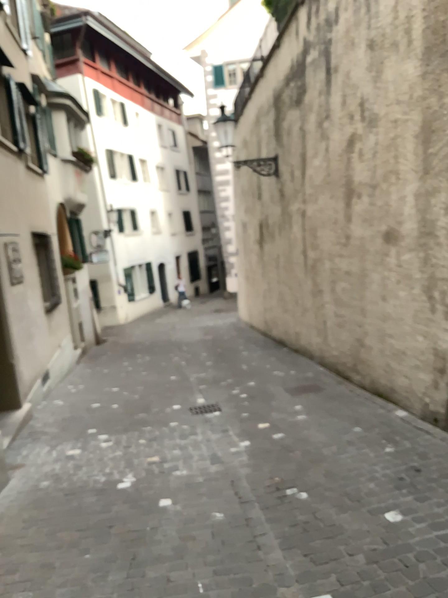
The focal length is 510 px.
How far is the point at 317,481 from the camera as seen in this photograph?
3531 millimetres

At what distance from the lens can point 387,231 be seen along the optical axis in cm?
462

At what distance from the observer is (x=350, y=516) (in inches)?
118

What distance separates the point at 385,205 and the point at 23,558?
3.89m

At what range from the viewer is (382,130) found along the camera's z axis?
453 cm

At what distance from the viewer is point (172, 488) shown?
3734mm

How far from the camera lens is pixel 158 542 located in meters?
2.96

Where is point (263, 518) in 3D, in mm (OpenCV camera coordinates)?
(238, 1360, 3113)

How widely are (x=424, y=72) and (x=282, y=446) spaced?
325cm

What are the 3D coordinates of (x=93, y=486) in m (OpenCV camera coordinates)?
(-1.01, 1.45, 3.90)

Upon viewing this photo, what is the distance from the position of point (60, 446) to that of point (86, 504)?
1536 mm

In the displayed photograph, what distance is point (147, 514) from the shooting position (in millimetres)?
3338

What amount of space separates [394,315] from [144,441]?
2.67 m

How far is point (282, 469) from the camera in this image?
3848 mm

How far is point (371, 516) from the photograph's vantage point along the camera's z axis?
2.95 meters

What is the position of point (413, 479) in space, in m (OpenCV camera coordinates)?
(1.24, 1.20, 3.35)
